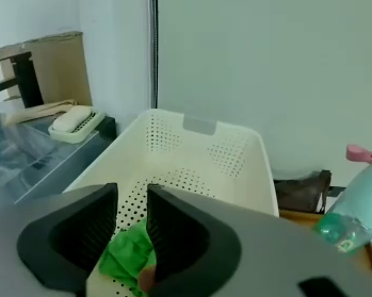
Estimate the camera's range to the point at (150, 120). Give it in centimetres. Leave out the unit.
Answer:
37.1
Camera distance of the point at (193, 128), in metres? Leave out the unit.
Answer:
0.373
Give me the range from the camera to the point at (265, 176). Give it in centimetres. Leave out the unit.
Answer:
27.3
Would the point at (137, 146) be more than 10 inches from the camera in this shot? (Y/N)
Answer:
Y
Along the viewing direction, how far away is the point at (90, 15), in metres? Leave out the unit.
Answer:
0.220
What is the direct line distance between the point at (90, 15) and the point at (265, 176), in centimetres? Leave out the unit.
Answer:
46.0
